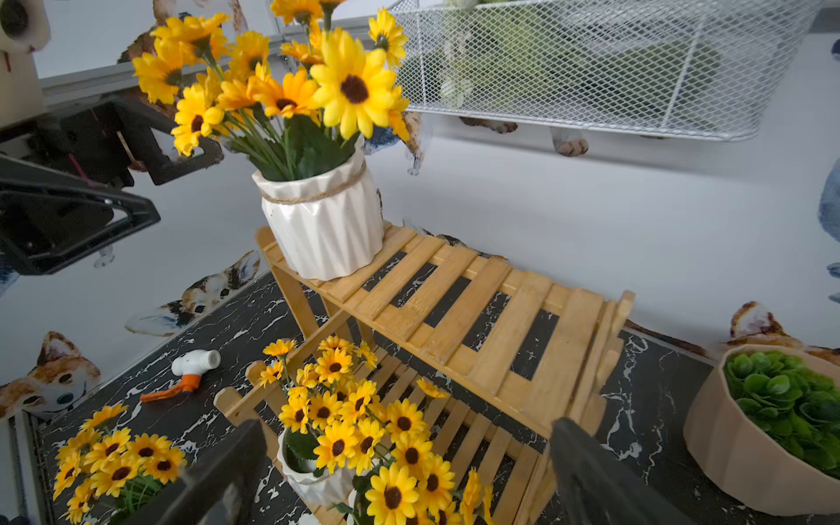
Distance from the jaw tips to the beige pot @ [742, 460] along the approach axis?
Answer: 12.1 centimetres.
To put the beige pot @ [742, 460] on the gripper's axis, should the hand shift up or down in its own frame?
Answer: Down.
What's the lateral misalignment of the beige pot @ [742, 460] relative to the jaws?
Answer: Right by 33.1 centimetres.
